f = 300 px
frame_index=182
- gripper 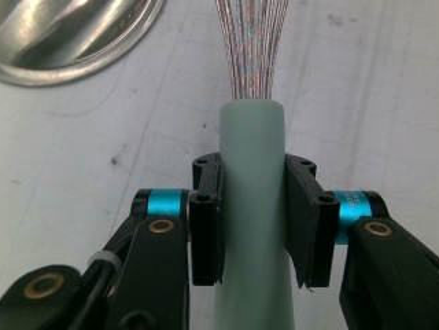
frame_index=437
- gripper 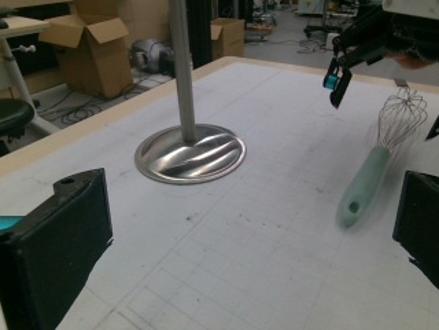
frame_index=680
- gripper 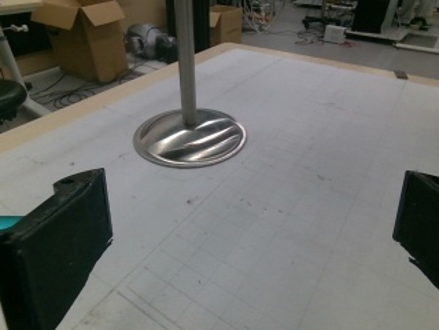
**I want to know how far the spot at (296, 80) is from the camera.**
~56.2 cm.

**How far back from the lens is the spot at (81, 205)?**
~7.2 cm.

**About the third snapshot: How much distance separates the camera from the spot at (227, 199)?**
~29.7 cm.

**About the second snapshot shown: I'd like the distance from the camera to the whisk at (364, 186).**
~29.6 cm.

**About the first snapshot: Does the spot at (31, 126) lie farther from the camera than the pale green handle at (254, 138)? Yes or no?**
Yes.

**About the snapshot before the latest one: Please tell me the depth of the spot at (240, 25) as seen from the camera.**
~248.6 cm.

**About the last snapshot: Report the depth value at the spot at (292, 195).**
~30.3 cm.

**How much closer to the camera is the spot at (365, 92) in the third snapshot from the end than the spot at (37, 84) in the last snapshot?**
194.6 cm.

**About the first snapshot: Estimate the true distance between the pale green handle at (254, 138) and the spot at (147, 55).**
~11.8 cm.

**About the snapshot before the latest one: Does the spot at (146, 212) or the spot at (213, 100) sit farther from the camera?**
The spot at (213, 100).

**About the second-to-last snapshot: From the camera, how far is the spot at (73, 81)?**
~223.5 cm.

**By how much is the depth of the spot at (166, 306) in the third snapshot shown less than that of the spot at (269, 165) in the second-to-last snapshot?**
16.2 cm.

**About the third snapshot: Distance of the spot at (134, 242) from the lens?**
~25.3 cm.

